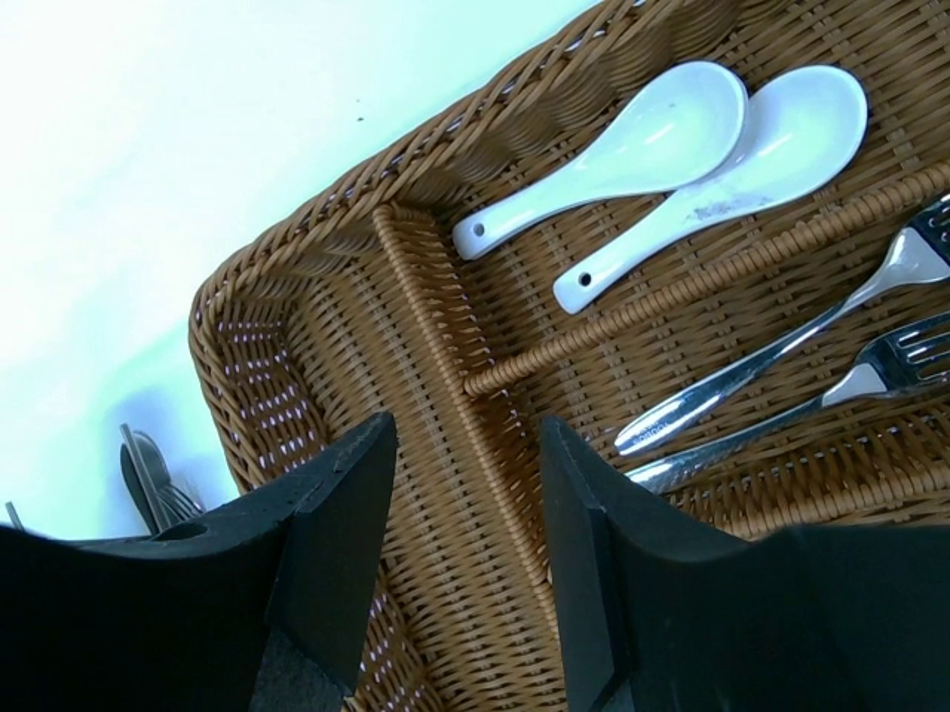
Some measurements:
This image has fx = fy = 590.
Relative to the gripper, the wicker tray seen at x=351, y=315 is on the left.
The fingertips would come level with the wicker tray after a forward move of 14 centimetres.
Relative to the end effector, the silver fork seen at x=906, y=362 falls on the right.
